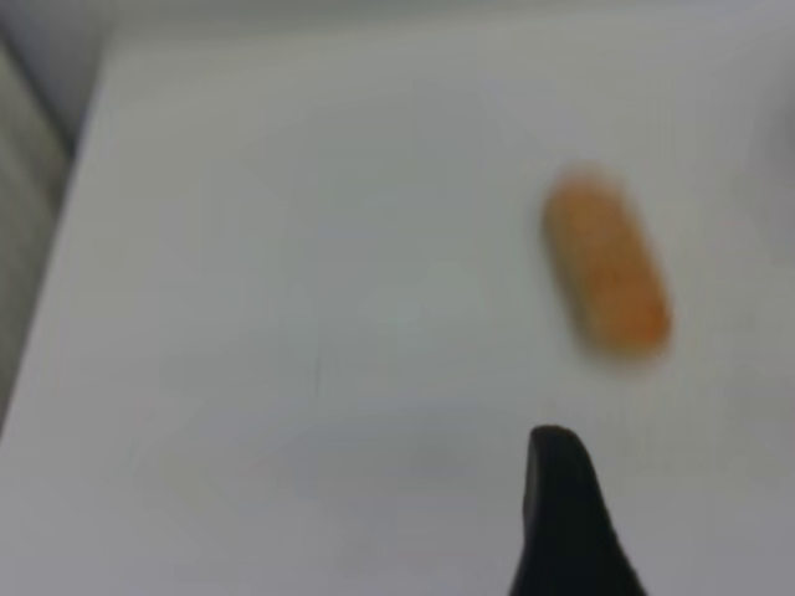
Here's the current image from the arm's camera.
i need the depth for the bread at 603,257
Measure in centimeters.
52 centimetres
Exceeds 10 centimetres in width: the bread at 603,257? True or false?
false
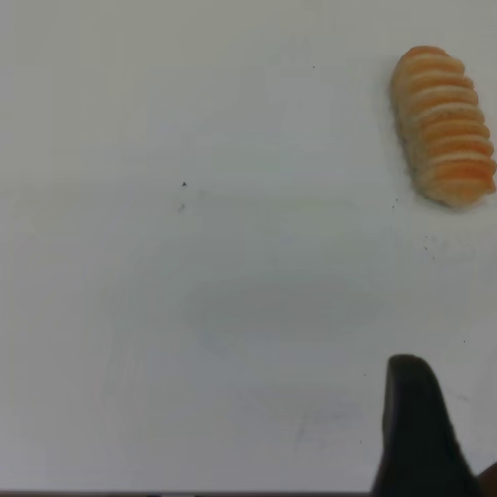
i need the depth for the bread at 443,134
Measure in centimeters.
48 centimetres
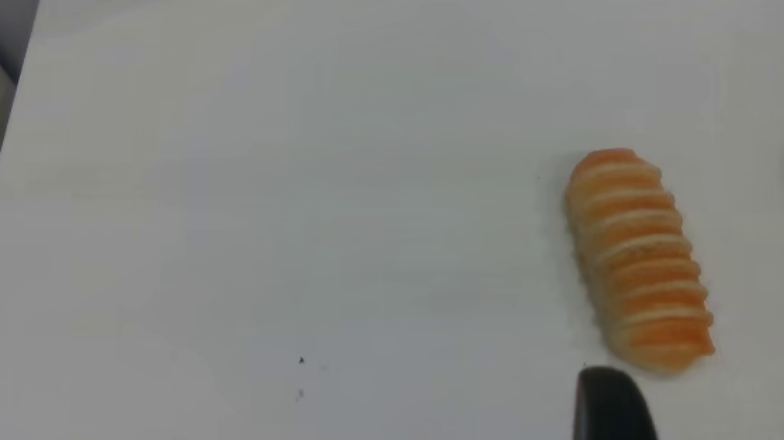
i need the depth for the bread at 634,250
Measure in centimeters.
50 centimetres
